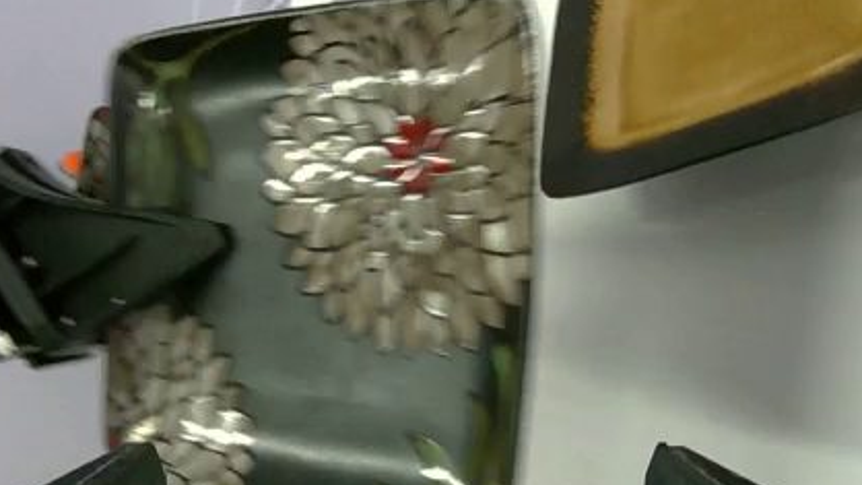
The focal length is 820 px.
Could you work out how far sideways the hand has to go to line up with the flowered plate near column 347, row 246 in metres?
0.020 metres to the left
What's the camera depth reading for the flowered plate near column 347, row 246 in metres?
0.298 metres
